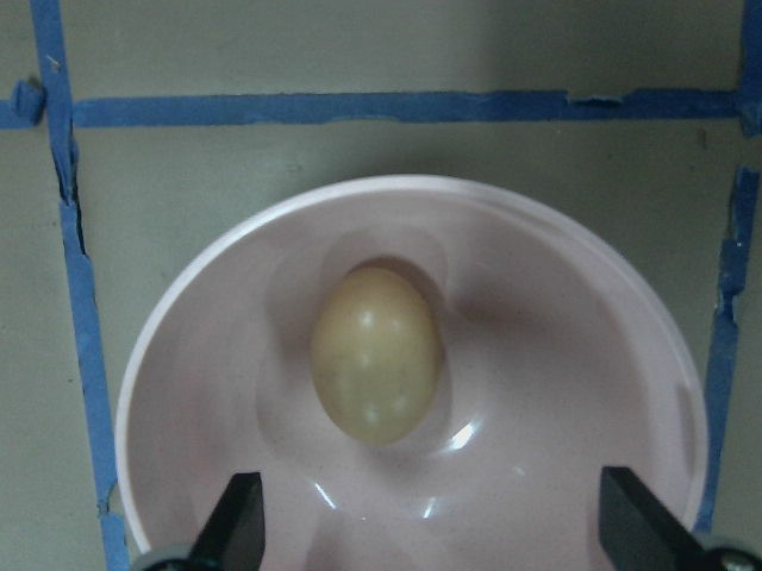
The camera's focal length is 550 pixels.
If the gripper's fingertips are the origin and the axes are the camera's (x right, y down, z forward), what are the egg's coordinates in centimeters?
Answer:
(-1.5, -3.6, 0.8)
